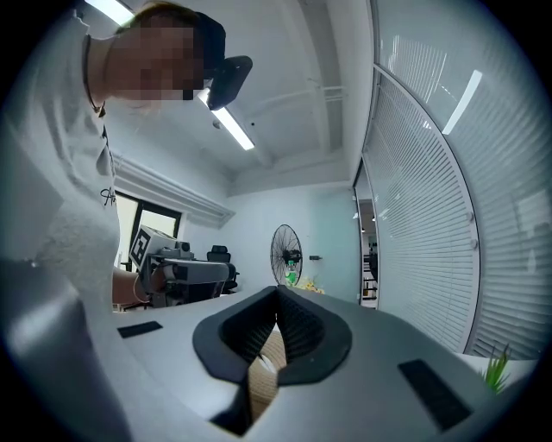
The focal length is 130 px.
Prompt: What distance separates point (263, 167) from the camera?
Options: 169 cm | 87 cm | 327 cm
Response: 327 cm

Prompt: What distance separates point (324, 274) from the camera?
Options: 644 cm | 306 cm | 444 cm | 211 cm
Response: 211 cm

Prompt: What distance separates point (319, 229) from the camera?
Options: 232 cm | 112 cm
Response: 232 cm

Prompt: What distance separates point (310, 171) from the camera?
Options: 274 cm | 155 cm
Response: 274 cm

